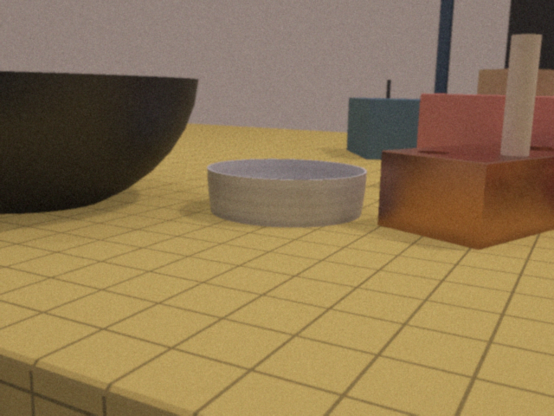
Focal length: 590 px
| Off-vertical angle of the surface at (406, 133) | 0° |
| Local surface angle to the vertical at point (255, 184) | 1° |
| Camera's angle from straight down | 79° |
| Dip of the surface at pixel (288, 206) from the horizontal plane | 85° |
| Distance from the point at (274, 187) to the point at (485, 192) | 9.2 centimeters |
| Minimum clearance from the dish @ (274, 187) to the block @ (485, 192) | 1.2 centimeters |
